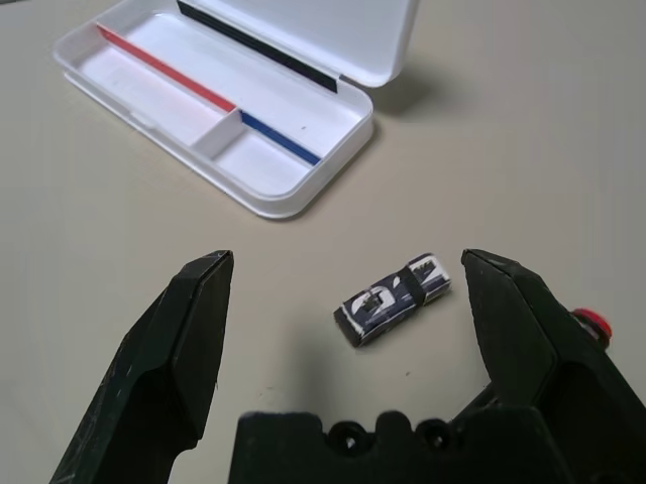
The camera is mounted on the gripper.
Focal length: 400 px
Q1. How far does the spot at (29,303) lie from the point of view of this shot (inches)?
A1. 7 in.

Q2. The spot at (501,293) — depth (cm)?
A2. 10 cm.

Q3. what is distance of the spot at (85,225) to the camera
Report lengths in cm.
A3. 20 cm.

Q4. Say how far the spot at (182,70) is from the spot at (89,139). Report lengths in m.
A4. 0.07 m.

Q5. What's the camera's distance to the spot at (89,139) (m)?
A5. 0.22 m.

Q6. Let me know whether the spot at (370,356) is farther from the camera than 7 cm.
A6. Yes.

